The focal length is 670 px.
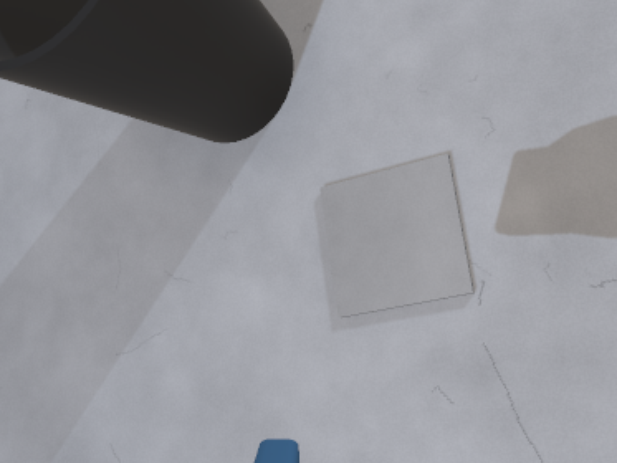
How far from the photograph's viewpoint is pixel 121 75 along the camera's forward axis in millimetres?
207

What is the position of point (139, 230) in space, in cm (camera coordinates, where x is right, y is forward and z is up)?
(-7.6, 30.7, 0.0)

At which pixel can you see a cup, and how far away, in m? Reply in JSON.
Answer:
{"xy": [139, 22], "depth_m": 0.194}

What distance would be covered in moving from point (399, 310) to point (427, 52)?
10.0cm

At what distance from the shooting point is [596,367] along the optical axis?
0.216m

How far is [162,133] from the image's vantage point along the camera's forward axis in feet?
1.017

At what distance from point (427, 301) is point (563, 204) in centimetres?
5.8

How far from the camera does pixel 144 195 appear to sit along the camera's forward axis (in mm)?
309

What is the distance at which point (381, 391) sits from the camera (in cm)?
24.6

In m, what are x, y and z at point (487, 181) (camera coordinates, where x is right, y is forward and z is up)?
(0.065, 0.242, 0.018)

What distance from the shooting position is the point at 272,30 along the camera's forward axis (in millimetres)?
265

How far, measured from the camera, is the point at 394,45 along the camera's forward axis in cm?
26.7

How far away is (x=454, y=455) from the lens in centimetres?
23.1
